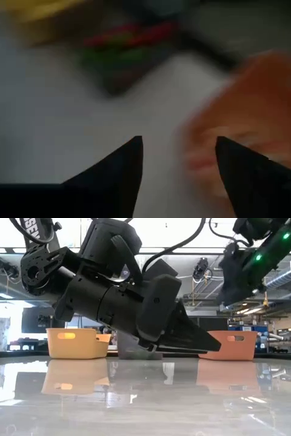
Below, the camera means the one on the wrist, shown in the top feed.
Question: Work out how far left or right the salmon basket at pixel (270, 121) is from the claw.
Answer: Right 5.9 inches.

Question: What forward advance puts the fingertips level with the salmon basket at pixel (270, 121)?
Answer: Roughly 6.7 inches.

